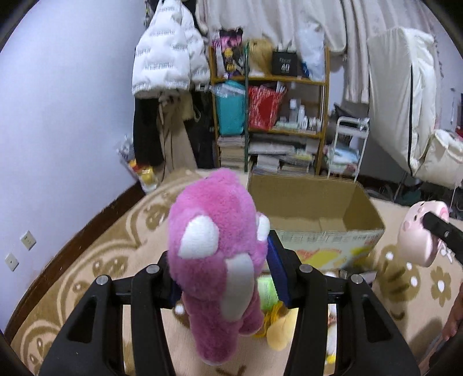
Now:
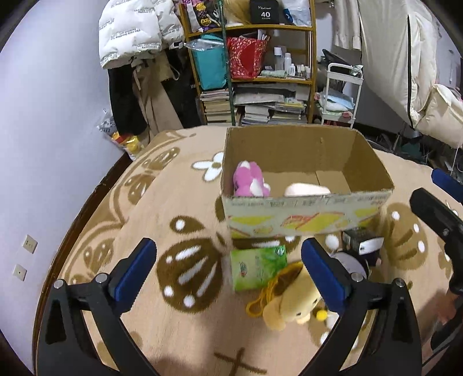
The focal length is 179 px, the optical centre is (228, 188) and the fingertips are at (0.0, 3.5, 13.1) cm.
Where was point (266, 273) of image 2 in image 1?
[273, 298]
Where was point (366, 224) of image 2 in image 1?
[360, 262]
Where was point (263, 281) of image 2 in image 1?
[269, 305]
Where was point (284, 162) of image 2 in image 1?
[292, 209]
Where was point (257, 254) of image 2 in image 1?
[265, 282]
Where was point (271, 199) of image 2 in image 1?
[282, 233]
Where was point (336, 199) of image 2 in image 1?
[334, 237]
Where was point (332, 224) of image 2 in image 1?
[330, 261]
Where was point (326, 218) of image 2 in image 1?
[326, 255]
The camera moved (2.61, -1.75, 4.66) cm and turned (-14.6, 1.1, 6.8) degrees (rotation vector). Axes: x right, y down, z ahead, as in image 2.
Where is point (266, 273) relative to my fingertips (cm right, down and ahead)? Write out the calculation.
In image 1: (273, 298)
Lens distortion: too large to triangulate
Estimated depth ≈ 20.3 cm
Right of the camera ≈ 4.8 cm
Down from the camera ≈ 10.6 cm
From the fingertips = (right, down, depth) − fingertips = (4.8, 10.6, 20.3) − (0.0, 3.5, 13.1) = (4.8, 7.1, 7.2) cm
Between the fingers? no
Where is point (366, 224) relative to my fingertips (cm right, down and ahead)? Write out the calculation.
In image 1: (360, 262)
Lens distortion: too large to triangulate
Estimated depth ≈ 23.8 cm
Right of the camera ≈ 23.8 cm
Down from the camera ≈ 6.2 cm
From the fingertips = (right, down, depth) − fingertips = (23.8, 6.2, 23.8) − (0.0, 3.5, 13.1) = (23.8, 2.7, 10.7) cm
Between the fingers? no
